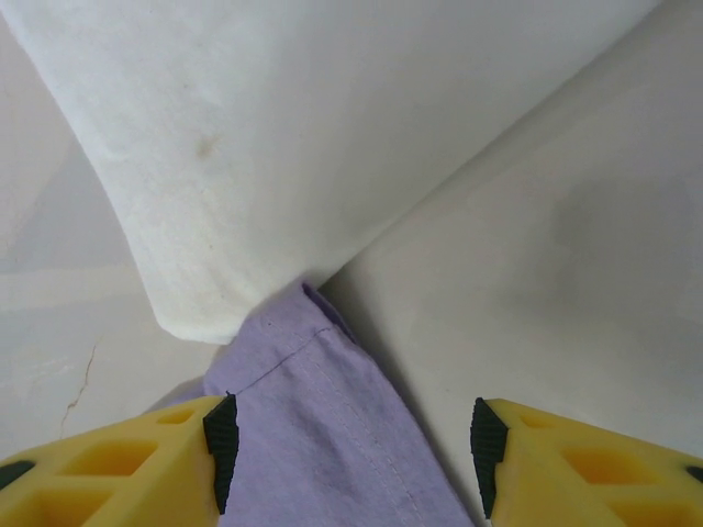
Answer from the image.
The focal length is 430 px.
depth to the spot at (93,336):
8.4 inches
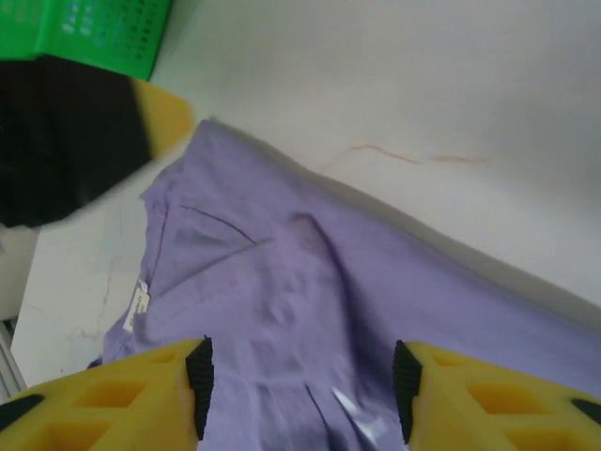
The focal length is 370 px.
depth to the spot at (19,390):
19.1 inches
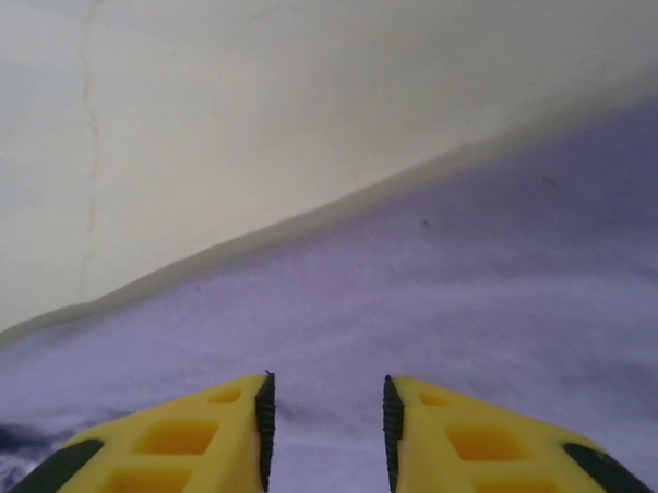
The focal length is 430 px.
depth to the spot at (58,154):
8.4 inches
